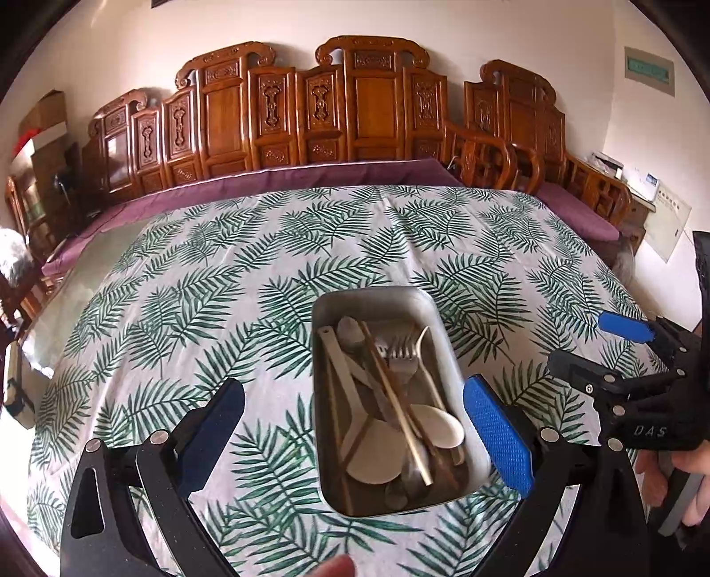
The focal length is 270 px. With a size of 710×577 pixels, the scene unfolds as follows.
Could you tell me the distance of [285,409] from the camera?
0.241 metres

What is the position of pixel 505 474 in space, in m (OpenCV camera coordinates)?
(0.051, 0.059, 0.069)

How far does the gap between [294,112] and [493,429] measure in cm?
130.6

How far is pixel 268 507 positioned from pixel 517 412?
20.7cm

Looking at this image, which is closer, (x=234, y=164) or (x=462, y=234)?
(x=462, y=234)

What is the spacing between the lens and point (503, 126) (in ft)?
3.391

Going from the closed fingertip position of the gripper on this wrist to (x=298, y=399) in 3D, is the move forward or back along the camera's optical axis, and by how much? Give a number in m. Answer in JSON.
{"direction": "forward", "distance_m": 0.119}

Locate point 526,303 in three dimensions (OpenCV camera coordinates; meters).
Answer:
(0.248, 0.002, 0.340)

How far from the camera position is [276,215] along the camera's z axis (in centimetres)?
51.2

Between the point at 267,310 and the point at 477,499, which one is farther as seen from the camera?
the point at 267,310

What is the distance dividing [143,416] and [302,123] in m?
1.219

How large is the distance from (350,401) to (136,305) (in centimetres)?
37.0

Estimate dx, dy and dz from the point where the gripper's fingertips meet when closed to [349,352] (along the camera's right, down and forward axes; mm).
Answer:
(-5, 17, 146)

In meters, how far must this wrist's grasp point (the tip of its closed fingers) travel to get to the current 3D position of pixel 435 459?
0.128

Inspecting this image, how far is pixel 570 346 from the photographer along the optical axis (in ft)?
0.928

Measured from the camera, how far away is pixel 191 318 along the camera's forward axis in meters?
0.322

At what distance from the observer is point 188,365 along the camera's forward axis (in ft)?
0.886

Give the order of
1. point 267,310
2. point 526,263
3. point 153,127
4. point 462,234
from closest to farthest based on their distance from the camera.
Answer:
1. point 267,310
2. point 526,263
3. point 462,234
4. point 153,127

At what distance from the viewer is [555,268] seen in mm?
404

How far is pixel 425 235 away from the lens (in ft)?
1.495

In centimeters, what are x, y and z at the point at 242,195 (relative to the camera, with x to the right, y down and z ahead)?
(-40.2, -38.5, 87.2)

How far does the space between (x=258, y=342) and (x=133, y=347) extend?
0.638 feet

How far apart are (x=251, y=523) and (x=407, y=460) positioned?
143mm

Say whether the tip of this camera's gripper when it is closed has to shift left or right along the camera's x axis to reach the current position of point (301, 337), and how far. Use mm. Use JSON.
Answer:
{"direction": "left", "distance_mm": 60}

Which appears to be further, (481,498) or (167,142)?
(167,142)

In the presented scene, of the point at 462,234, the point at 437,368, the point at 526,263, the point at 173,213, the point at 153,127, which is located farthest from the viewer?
the point at 153,127

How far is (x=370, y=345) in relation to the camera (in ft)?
0.915
